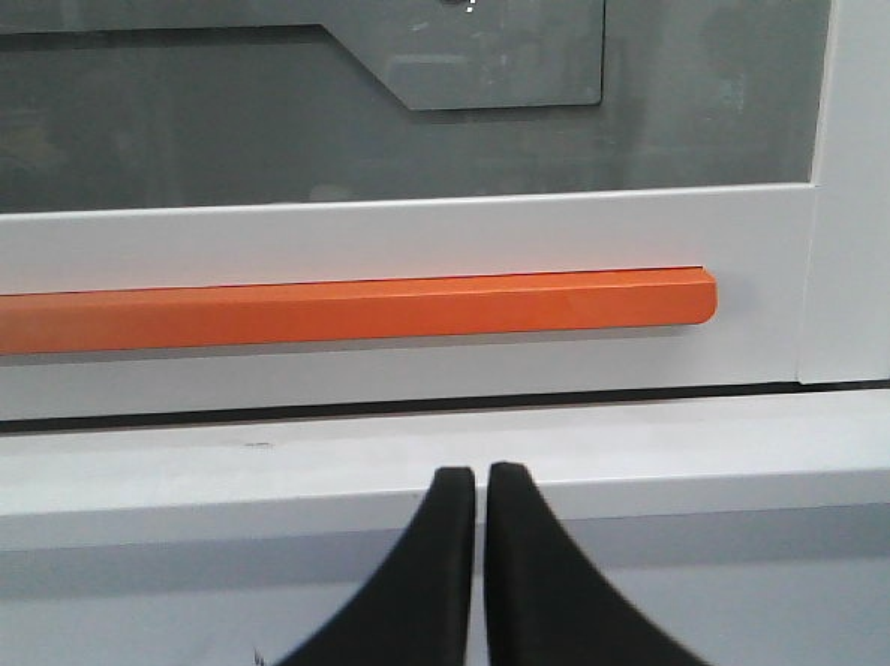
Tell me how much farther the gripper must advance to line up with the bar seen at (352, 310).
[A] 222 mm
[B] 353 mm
A
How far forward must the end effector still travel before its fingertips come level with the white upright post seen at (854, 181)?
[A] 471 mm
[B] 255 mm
B
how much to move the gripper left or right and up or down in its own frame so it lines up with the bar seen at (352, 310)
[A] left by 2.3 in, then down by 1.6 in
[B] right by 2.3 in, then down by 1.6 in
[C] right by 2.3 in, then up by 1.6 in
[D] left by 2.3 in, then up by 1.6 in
A
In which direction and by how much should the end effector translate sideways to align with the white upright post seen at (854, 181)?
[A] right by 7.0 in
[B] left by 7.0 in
A
